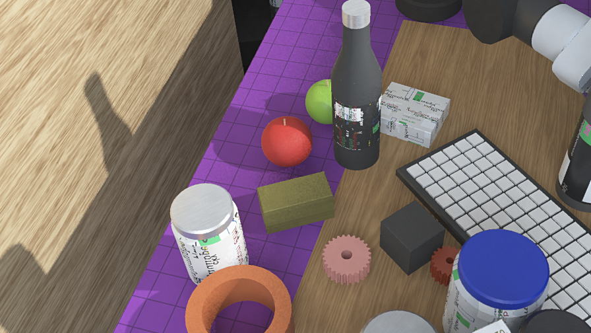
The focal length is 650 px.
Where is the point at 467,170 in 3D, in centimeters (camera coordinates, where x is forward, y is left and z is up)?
(80.5, -21.3, -0.5)

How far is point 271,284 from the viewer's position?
0.68 metres

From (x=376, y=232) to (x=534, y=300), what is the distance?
234mm

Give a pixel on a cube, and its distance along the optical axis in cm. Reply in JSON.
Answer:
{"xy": [411, 236], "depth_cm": 70.7}

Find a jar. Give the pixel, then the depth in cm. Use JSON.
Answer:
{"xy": [495, 282], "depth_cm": 58.0}

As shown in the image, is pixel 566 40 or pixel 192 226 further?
pixel 566 40

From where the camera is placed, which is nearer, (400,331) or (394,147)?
(400,331)

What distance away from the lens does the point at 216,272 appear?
0.70m

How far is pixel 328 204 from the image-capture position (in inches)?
30.34

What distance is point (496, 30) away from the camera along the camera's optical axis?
829mm

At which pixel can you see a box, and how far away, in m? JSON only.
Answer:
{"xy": [412, 113], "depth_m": 0.859}

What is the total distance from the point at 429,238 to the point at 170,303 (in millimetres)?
299

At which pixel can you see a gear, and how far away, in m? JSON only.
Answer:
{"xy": [346, 259], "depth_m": 0.730}

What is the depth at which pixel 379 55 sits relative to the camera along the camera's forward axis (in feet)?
3.24

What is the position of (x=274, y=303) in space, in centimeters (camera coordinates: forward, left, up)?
(66.9, 2.1, -14.1)

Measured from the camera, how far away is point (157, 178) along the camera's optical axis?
121.9 cm

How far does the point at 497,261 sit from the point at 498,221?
168 millimetres

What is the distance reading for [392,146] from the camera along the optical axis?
864 millimetres

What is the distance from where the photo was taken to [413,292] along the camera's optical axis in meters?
0.72

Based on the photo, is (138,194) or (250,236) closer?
(250,236)

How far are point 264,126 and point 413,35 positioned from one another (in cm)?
29.2
